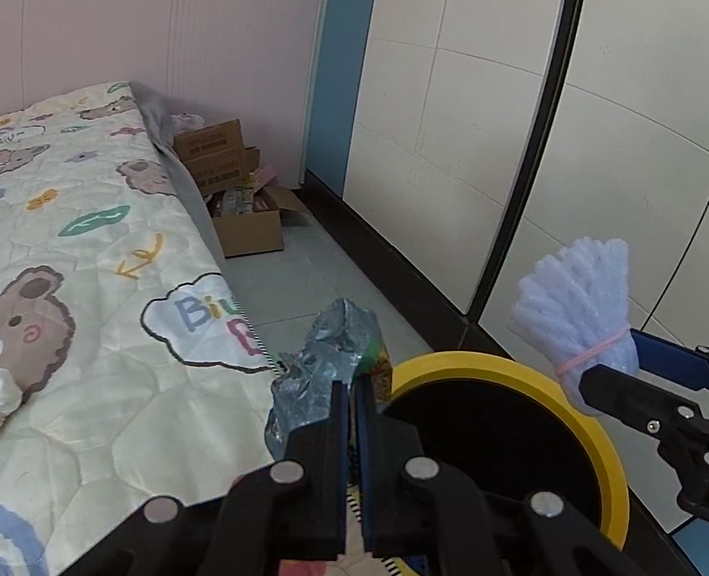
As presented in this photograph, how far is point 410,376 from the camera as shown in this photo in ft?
1.19

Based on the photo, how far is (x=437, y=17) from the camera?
0.89 metres

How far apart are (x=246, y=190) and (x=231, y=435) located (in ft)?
4.78

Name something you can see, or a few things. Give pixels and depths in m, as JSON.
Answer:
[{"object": "bed", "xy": [39, 214], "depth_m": 0.447}, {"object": "crumpled snack wrapper", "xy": [321, 366], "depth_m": 0.128}]

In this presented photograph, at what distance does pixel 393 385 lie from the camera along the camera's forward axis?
0.35 m

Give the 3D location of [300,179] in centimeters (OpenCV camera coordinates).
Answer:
(-25.5, -51.4, 184.4)

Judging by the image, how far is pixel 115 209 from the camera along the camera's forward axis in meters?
0.47

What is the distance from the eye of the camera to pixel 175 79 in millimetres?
1294

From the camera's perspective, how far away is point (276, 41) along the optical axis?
4.553ft

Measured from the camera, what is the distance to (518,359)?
0.90 meters

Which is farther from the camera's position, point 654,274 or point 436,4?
point 436,4

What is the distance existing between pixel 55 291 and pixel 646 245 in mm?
872

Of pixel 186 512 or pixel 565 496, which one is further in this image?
pixel 565 496

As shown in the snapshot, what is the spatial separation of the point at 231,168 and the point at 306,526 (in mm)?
1491

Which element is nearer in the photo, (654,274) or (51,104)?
(654,274)

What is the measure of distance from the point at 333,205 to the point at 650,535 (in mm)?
1526

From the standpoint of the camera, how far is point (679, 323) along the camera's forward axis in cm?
53.6

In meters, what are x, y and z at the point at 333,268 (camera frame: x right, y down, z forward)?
(-0.077, -0.073, 1.489)
